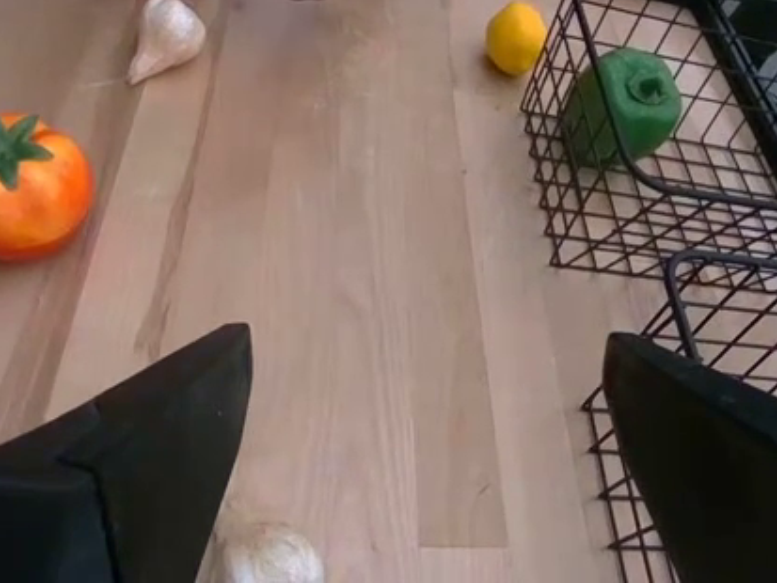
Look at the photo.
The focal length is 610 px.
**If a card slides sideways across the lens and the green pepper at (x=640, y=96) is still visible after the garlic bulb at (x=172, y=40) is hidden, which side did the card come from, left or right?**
left

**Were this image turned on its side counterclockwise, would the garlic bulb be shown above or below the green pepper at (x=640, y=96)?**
below

